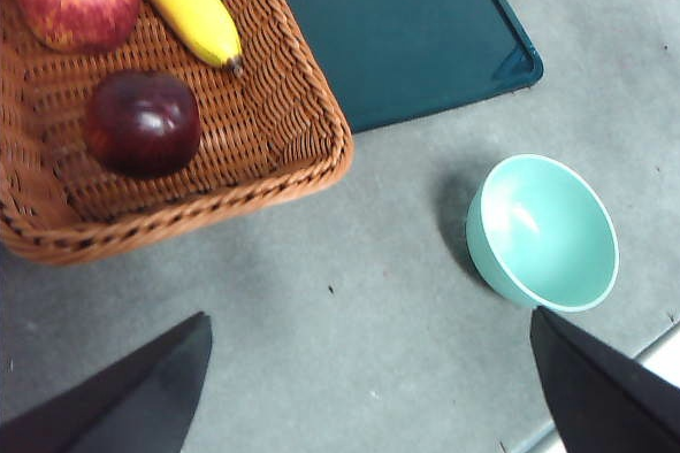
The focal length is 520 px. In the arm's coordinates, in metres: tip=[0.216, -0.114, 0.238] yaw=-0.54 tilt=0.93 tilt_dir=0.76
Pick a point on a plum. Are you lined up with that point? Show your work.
Plum: at (142, 123)
Spot straight below the gripper: (248, 430)
Gap right in the image ≈ -0.084 m
Gap up in the image ≈ 0.138 m
Image right, in the arm's axes = (cos(yaw), sin(yaw)) = (cos(-0.54), sin(-0.54)) = (0.858, -0.514)
Image up, in the arm's axes = (-sin(yaw), cos(yaw)) = (0.514, 0.858)
Move = gap right × image right + gap up × image up = -0.084 × (0.858, -0.514) + 0.138 × (0.514, 0.858) = (-0.001, 0.162) m
Target = tip + move = (0.216, -0.114) + (-0.001, 0.162) = (0.215, 0.048) m
Length of the move = √((-0.001)² + 0.162²) = 0.162 m
Lined up (within 0.02 m)? 0.162 ≥ 0.02, so no
